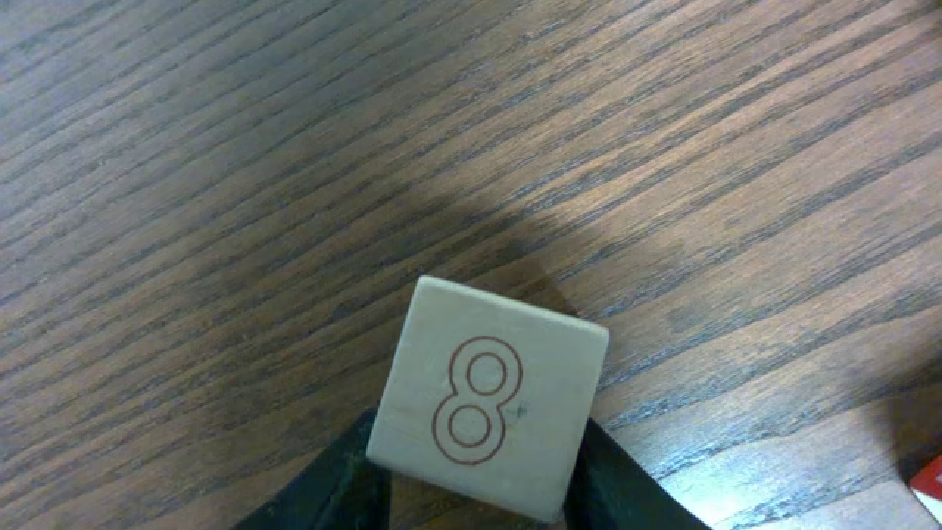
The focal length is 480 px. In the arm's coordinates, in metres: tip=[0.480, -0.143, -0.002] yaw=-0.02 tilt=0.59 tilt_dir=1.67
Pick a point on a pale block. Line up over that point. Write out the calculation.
Pale block: at (486, 404)
Spot straight below the gripper: (469, 434)
Error right in the image ≈ 0.005 m
Error up in the image ≈ 0.011 m
Image right, in the arm's axes = (cos(yaw), sin(yaw)) = (cos(-0.02), sin(-0.02)) = (1.000, -0.020)
Image up, in the arm's axes = (-sin(yaw), cos(yaw)) = (0.020, 1.000)
Move = error right * image right + error up * image up = 0.005 * (1.000, -0.020) + 0.011 * (0.020, 1.000) = (0.005, 0.011) m
New position = tip + move = (0.480, -0.143) + (0.005, 0.011) = (0.485, -0.132) m
Length of the move = sqrt(0.005^2 + 0.011^2) = 0.012 m
Already lined up (within 0.02 m)? 0.012 < 0.02, so yes
